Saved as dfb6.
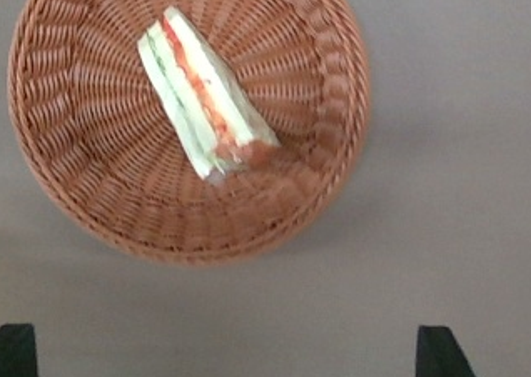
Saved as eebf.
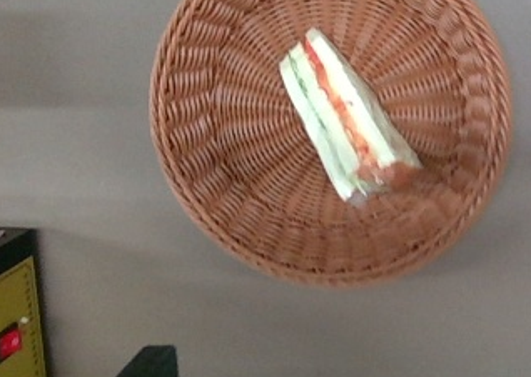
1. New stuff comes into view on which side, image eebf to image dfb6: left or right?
right
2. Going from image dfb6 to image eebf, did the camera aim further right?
no
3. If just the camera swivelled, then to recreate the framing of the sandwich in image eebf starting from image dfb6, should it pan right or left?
left
